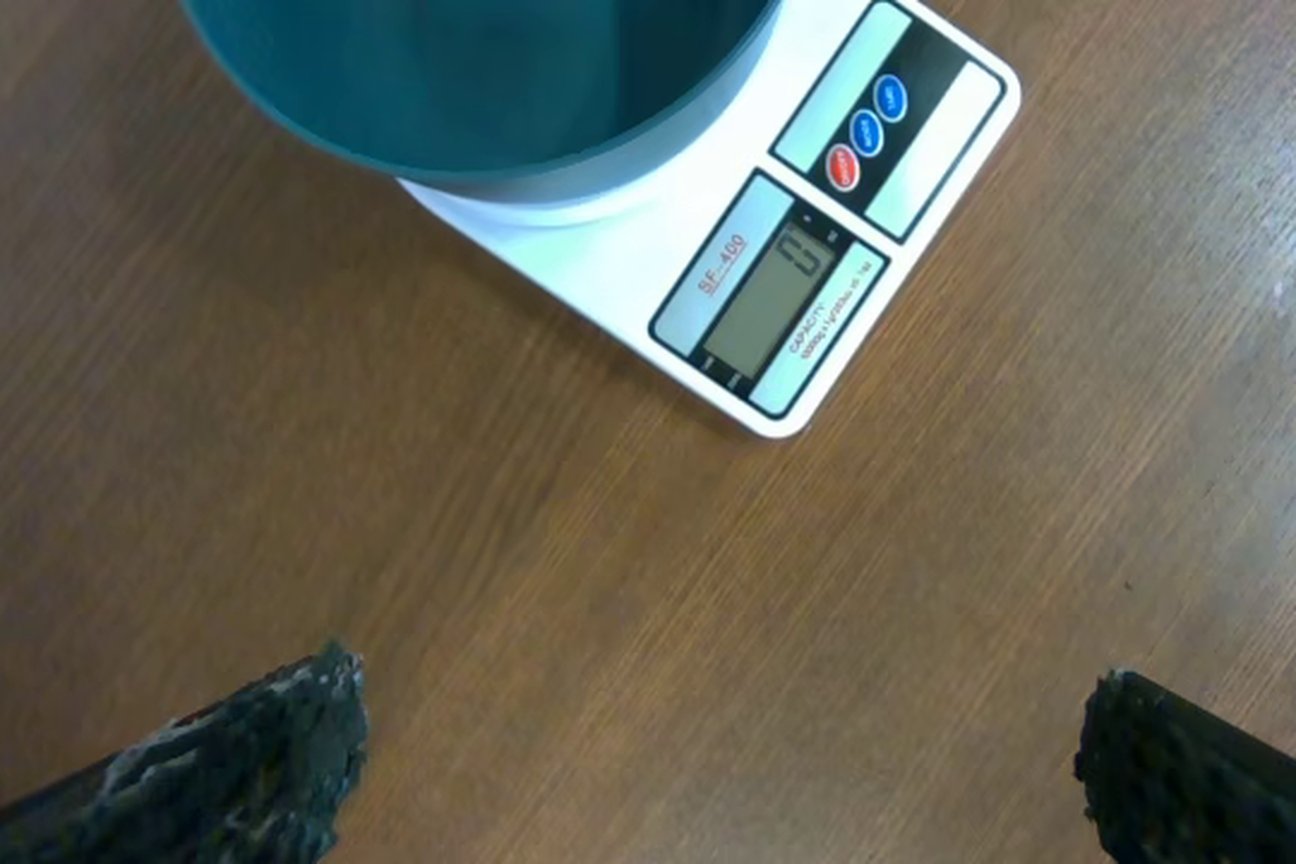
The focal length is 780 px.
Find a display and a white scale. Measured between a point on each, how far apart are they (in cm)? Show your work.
Display: at (795, 262), depth ≈ 26.5 cm
White scale: at (738, 262), depth ≈ 26.4 cm
Difference across the image ≈ 2.0 cm
Depth difference = 26.5 - 26.4 = 0.1 cm
Straight-line distance = √(difference across the image² + depth difference²) = √(2.0² + 0.1²) = 2.0 cm
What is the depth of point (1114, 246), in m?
0.28
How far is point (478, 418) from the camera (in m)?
0.29
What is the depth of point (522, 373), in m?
0.29
